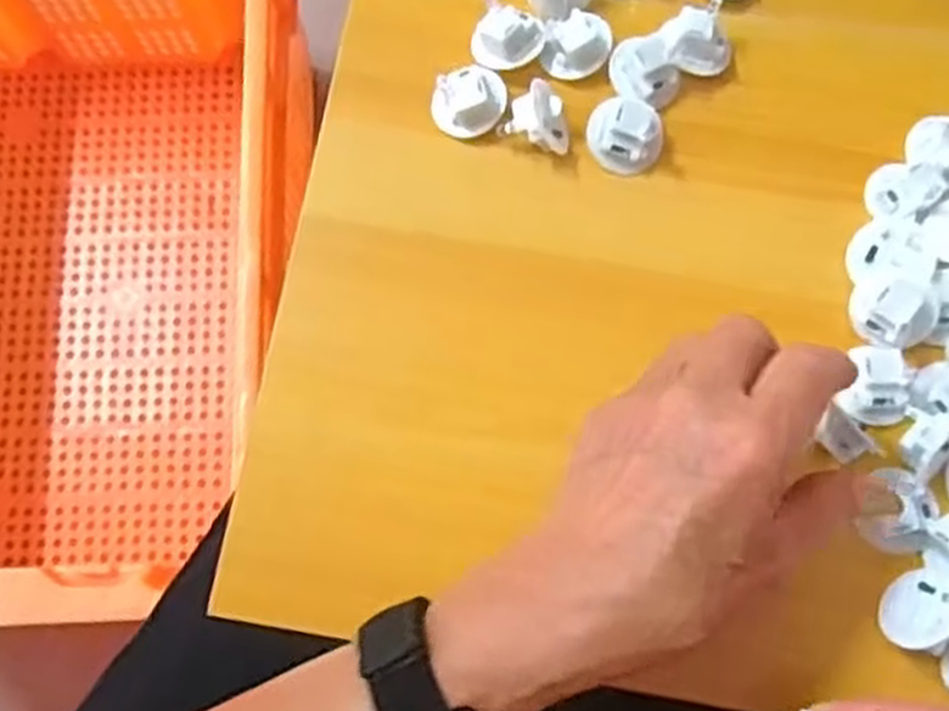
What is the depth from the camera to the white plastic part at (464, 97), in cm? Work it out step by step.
Edge pixels: (430, 102), (507, 102)
True size across the line of sight: about 3.3 cm
Size in the image = 507 - 430 = 77 px
Focal length: about 970 px
Distance from the camera = focal length * true size / size in the image = 970 * 3.3 / 77 = 41.6 cm
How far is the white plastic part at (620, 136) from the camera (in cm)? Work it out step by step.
Edge pixels: (622, 96), (622, 176)
True size across the line of sight: about 3.4 cm
Size in the image = 176 - 96 = 80 px
Distance from the camera = focal length * true size / size in the image = 970 * 3.4 / 80 = 41.2 cm
